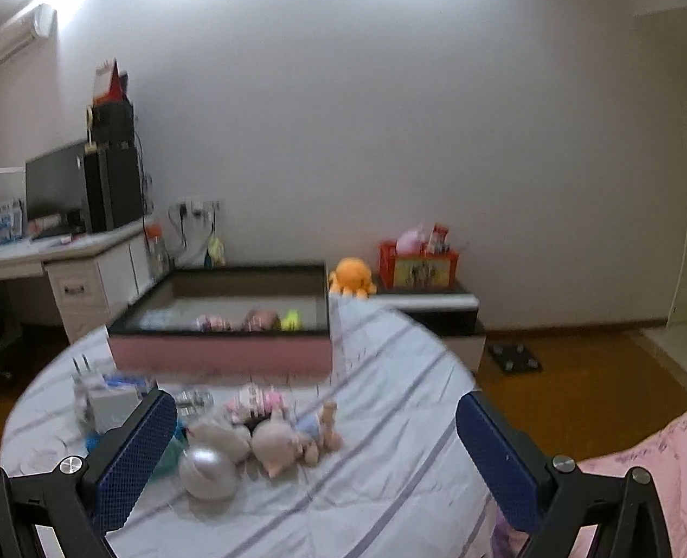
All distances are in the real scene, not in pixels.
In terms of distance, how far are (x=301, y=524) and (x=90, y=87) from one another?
78.98 inches

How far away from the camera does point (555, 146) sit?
1.443 m

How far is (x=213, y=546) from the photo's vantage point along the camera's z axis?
0.508 ft

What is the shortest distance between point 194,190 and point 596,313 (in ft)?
8.319

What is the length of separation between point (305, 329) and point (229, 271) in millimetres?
263

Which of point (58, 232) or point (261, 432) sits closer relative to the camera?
point (261, 432)

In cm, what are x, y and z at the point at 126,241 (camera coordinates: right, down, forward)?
(-89.1, -16.8, 116.7)

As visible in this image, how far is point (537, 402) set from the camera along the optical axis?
4.122 ft

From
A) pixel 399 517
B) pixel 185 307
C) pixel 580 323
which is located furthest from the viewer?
pixel 580 323

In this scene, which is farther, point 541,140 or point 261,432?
point 541,140

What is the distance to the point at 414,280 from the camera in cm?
140.0

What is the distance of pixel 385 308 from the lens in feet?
1.681

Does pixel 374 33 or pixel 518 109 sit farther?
pixel 518 109

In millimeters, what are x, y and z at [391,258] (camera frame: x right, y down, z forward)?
(199, -85, 1370)

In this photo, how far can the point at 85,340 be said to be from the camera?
0.386m

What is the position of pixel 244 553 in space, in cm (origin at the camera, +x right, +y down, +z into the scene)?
(-5.9, 17.5, 15.3)

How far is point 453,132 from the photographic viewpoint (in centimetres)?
140.7

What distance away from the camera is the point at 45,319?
5.249 feet

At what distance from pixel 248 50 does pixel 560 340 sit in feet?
7.670

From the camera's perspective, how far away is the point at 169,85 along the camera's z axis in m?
1.230

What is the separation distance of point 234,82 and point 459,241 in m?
1.298

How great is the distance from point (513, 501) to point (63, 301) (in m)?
1.481

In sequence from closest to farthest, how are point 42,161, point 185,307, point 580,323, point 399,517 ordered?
1. point 399,517
2. point 185,307
3. point 42,161
4. point 580,323
